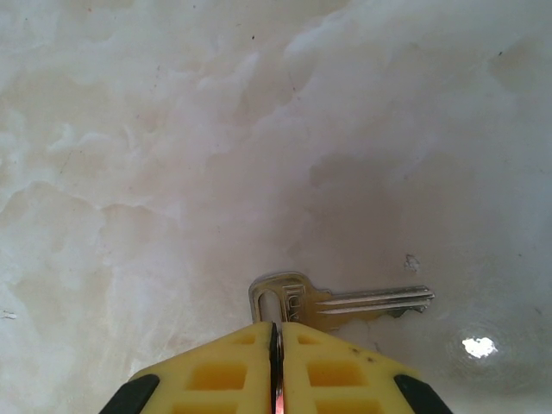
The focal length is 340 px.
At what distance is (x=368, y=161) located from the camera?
3.72 inches

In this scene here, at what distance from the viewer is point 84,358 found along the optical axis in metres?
0.121

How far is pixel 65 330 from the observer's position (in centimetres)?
12.2

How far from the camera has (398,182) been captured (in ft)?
0.306

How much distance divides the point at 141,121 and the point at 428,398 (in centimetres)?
10.5

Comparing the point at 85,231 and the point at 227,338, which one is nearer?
the point at 227,338

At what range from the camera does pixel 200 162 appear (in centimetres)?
10.5

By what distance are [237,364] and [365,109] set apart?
7.2cm

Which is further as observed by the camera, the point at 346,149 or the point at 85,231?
the point at 85,231

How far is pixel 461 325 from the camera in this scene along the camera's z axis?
0.092 metres

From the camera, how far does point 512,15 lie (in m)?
0.084

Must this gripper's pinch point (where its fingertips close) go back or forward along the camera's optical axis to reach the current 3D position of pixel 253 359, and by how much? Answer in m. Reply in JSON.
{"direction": "back", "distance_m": 0.023}

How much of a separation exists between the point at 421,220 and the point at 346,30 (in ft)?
0.185

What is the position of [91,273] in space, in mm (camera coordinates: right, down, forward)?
(-64, 22, 118)

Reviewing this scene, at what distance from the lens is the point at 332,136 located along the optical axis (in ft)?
0.316

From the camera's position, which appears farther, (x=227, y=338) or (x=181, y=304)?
(x=181, y=304)

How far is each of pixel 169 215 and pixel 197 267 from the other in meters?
0.019

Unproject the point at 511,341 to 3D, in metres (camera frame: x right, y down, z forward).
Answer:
(0.063, 0.035, 0.090)

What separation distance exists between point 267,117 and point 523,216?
0.074m

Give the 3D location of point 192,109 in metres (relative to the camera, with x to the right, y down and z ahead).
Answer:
(-0.026, -0.031, 0.105)

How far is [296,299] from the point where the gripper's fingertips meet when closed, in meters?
0.013

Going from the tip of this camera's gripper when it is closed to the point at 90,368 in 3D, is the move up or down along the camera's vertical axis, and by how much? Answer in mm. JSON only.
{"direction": "down", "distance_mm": 22}

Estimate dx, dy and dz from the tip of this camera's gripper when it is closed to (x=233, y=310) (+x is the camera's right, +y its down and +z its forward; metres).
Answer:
(-0.014, -0.004, 0.014)

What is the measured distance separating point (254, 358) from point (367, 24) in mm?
89

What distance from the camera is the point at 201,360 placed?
0.230ft
